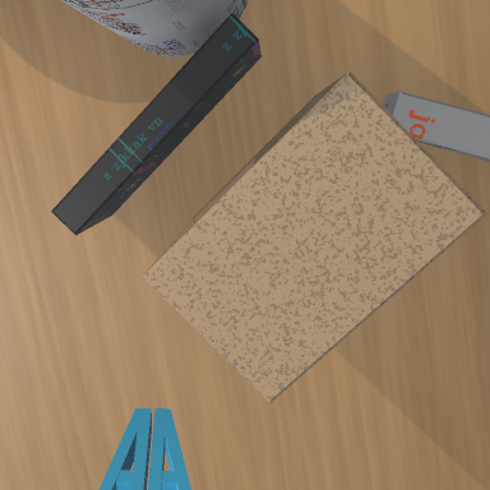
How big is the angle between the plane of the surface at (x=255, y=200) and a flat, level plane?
roughly 0°
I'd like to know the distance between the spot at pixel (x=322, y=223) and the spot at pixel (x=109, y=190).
roughly 3.2 in
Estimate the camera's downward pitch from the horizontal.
roughly 79°
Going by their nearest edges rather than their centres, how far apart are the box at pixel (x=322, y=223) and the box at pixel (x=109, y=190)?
roughly 0.9 in
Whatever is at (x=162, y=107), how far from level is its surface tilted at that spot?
roughly 0°
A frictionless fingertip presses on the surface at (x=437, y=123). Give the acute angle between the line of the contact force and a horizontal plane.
roughly 90°
